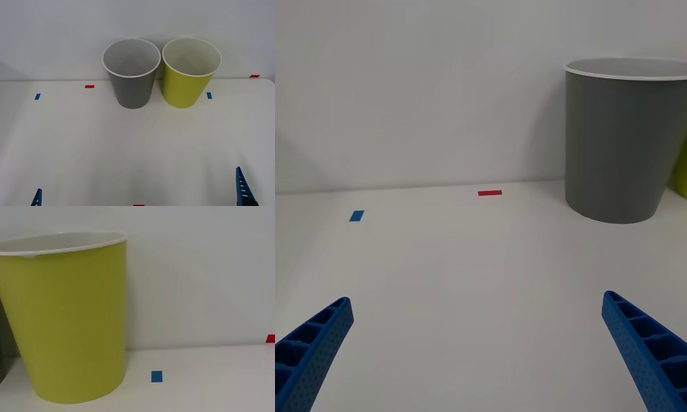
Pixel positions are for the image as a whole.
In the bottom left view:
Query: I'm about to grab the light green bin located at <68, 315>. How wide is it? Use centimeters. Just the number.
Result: 17.1
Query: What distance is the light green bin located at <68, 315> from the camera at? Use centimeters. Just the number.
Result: 41.1
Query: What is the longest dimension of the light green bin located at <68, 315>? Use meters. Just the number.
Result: 0.281
